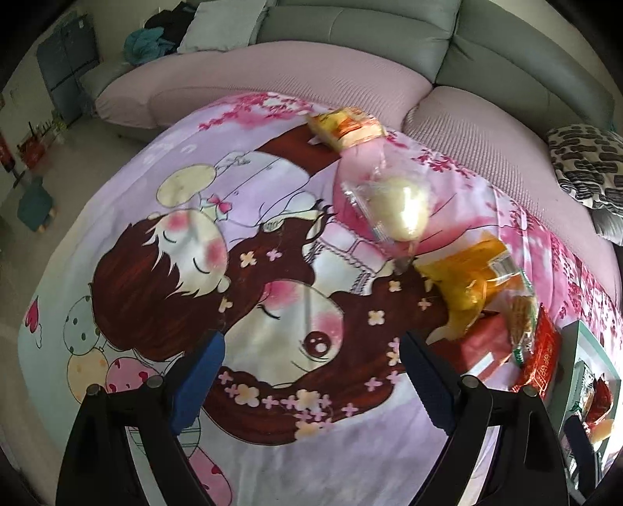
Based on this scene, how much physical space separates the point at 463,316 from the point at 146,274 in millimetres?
259

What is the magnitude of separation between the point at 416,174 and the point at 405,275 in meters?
0.09

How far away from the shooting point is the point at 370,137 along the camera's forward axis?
0.841 feet

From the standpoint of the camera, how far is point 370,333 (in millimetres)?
165

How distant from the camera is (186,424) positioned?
0.06 meters

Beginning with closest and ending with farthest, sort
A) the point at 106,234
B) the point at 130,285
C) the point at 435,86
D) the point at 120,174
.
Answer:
the point at 130,285
the point at 106,234
the point at 120,174
the point at 435,86

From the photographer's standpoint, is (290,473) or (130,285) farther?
(130,285)

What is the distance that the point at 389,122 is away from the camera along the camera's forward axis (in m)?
0.35

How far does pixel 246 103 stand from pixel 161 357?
35.7cm

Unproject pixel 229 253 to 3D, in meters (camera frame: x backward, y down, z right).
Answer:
(-0.186, -0.011, -0.066)

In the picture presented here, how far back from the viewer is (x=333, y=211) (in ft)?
0.67

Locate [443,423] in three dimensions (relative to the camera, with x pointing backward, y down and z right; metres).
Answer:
(-0.062, 0.055, 0.047)

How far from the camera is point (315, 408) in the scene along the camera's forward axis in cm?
14.0

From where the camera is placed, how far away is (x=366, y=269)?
0.609 ft

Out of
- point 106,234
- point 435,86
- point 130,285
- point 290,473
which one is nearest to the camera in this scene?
point 290,473

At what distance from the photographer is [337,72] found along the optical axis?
1.370ft

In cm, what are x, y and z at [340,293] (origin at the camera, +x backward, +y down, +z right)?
(-17.7, 1.9, 2.2)

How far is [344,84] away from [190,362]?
1.746 feet

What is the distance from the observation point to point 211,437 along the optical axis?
12.5cm

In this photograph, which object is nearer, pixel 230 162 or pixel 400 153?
pixel 230 162

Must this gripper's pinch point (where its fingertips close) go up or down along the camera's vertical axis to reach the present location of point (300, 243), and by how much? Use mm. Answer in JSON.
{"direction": "up", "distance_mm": 55}

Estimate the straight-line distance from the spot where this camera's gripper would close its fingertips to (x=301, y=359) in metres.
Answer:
0.04

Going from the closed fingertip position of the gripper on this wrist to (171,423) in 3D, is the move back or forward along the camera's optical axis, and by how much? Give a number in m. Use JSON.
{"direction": "back", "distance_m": 0.076}

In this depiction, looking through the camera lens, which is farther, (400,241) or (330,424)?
(400,241)

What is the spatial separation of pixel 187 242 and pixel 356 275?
0.14 m

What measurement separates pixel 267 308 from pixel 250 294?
17 mm

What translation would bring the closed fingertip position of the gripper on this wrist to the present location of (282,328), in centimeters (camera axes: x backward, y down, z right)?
(-3.4, 0.8, -2.0)
